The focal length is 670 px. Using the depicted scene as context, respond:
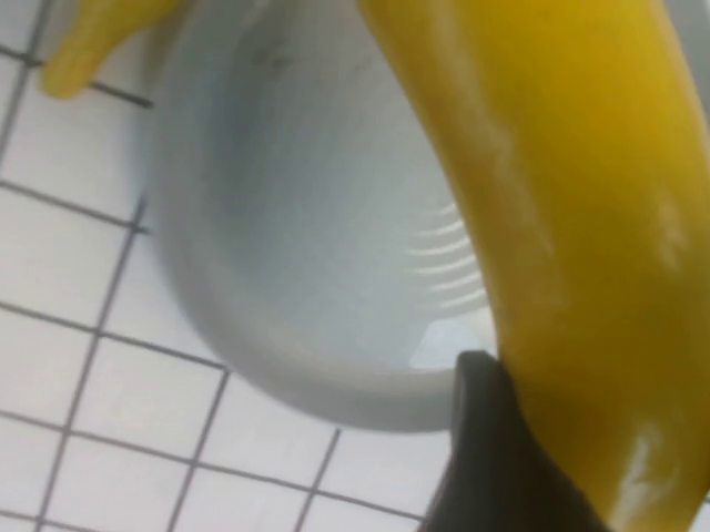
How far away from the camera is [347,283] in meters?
0.24

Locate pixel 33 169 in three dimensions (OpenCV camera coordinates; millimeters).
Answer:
(-104, -37, 222)

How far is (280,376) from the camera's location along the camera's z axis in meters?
0.25

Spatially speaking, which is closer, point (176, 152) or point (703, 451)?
point (703, 451)

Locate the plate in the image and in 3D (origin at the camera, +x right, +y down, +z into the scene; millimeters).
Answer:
(298, 221), at (-19, -21, 234)

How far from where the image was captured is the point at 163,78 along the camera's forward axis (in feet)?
0.65

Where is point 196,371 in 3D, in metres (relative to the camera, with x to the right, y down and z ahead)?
(-0.057, 0.034, 0.247)

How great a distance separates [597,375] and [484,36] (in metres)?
0.05

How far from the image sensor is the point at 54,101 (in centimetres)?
21.7

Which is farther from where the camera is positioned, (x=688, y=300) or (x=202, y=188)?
(x=202, y=188)

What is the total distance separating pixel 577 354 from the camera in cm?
10.0

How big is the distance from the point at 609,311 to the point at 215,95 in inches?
6.26

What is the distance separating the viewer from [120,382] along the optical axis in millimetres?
246

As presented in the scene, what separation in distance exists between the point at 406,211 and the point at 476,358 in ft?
0.43

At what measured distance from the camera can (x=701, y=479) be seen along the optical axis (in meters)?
0.10

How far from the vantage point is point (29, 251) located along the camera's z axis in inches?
9.03

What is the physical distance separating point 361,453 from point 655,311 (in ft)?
0.60

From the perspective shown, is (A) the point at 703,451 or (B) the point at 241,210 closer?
(A) the point at 703,451

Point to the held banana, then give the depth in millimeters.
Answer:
[555, 198], 95 millimeters
